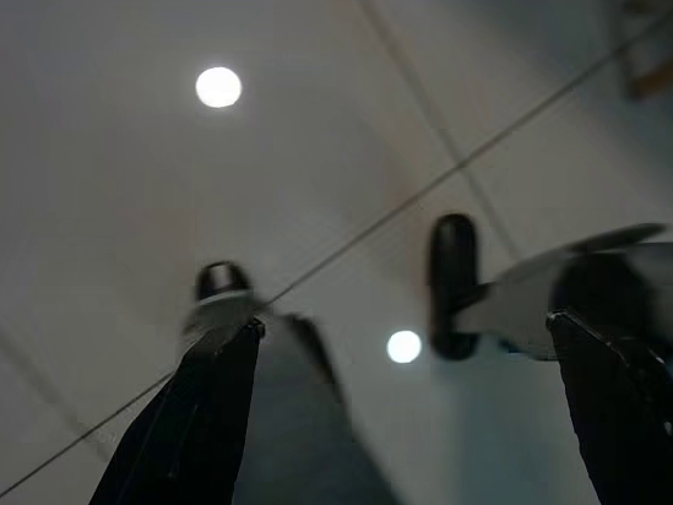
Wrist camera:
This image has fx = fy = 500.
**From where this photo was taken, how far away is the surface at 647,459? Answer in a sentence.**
Seen from the camera, the surface at 647,459 lies at a depth of 2.9 inches.

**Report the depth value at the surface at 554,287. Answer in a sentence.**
Relative to the camera, the surface at 554,287 sits at a depth of 15.4 inches.

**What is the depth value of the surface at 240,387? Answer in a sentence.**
The depth at the surface at 240,387 is 3.8 inches.

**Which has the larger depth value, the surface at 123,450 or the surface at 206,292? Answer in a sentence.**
From the camera's viewpoint, the farther of the surface at 123,450 and the surface at 206,292 is the surface at 206,292.

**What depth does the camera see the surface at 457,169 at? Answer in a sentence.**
From where the picture was taken, the surface at 457,169 is about 26.6 inches away.

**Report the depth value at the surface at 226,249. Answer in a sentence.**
From the look of it, the surface at 226,249 is 24.2 inches from the camera.

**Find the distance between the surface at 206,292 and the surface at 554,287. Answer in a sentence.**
The direct distance between the surface at 206,292 and the surface at 554,287 works out to 15.2 inches.

